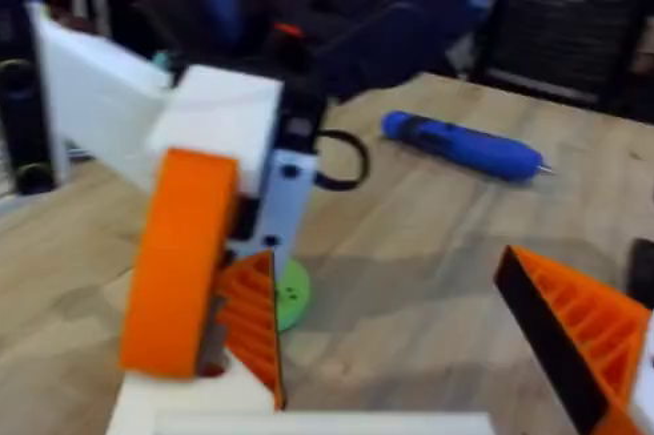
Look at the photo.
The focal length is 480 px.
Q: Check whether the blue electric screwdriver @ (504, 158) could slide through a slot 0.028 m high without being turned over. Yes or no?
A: no
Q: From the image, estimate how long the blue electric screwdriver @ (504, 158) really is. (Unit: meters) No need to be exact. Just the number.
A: 0.22
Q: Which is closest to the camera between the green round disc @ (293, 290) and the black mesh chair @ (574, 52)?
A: green round disc
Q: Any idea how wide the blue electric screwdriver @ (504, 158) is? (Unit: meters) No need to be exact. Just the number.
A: 0.04
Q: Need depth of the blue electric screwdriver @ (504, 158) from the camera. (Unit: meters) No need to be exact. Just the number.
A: 0.57
